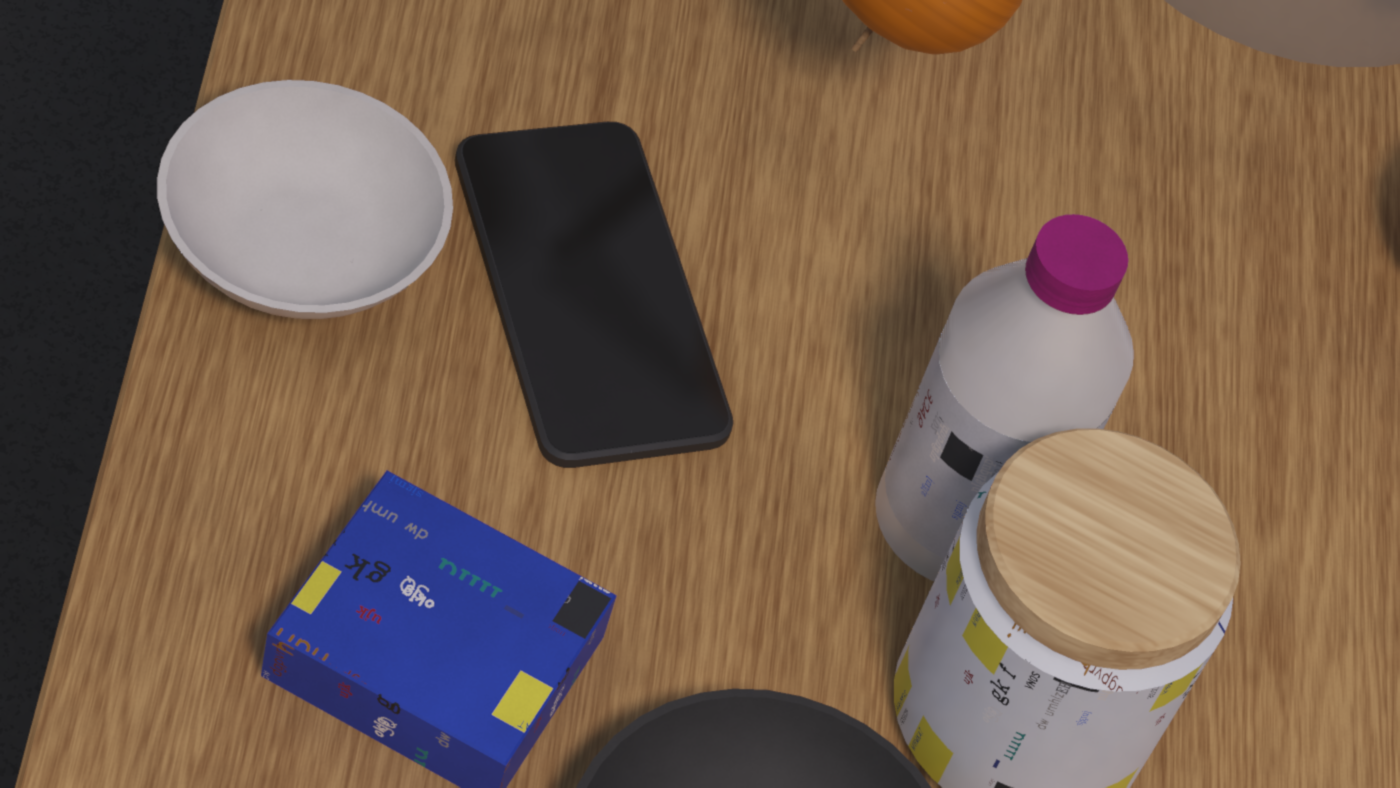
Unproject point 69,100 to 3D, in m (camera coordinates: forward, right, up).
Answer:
(1.958, -0.379, 0.176)

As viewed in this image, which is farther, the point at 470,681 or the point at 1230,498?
the point at 1230,498

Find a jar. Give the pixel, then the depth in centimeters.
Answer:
(1068, 617), 98.9 centimeters

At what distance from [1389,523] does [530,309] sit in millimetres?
320

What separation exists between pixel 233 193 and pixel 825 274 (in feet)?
0.712

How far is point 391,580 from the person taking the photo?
1.053m

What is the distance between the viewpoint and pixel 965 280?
1.208 m

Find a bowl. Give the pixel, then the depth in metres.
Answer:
[304,198], 1.167 metres

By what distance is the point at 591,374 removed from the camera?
1141mm

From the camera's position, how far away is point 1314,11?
4.201ft

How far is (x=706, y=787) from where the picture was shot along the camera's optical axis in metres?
1.056

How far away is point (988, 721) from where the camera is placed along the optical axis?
3.391 feet

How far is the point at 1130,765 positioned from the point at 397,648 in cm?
24.0

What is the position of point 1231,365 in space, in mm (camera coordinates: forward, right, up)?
(1208, 197, 11)

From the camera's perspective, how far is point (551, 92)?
1.223 meters

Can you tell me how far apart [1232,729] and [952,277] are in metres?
0.203

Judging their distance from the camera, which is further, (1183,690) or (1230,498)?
(1230,498)

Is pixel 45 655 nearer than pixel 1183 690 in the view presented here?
No

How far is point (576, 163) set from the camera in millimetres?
1194
